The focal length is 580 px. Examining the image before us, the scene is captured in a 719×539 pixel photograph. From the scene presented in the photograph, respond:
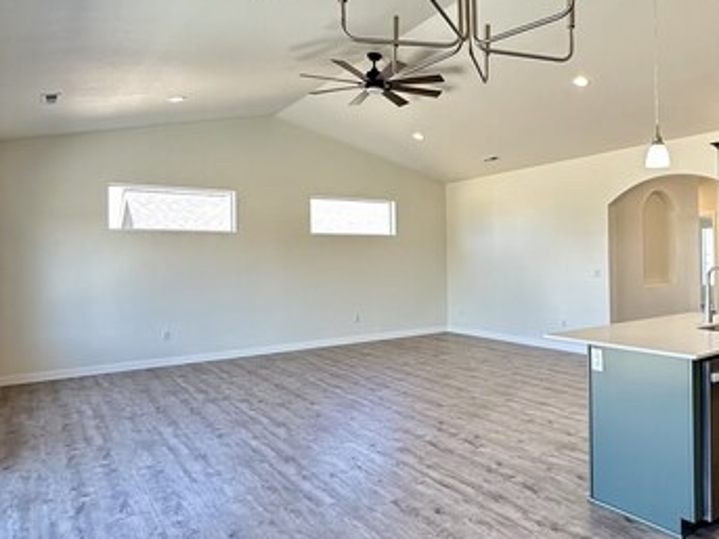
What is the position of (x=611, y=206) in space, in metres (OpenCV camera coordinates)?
(3.37, -0.84, 7.24)

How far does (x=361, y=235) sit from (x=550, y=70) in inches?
190

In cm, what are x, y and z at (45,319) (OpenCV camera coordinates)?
(-344, 56, 759)

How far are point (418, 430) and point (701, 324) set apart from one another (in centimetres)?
231

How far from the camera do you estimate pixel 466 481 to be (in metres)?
3.52

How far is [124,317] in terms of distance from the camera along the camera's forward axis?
8.00 m

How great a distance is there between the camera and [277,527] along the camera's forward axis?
10.5 feet

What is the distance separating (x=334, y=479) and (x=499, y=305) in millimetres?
5907

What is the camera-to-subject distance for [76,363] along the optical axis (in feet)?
25.5

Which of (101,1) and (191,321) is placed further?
(191,321)

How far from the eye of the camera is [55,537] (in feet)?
10.9

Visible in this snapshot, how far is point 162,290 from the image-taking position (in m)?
8.18

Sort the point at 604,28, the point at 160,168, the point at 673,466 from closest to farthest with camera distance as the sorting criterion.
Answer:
the point at 673,466 → the point at 604,28 → the point at 160,168

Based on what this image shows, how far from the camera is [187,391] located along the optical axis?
6612mm

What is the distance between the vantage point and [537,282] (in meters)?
8.41

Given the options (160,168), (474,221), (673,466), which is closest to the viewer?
(673,466)

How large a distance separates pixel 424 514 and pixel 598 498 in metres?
0.94

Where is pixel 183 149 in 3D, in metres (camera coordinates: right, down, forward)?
(-2.18, -1.57, 8.22)

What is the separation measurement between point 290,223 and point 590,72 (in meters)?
5.10

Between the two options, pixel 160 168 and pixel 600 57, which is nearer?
pixel 600 57

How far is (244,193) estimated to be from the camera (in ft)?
28.3

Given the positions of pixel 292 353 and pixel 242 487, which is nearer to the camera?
pixel 242 487

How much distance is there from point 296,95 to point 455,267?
4.34m
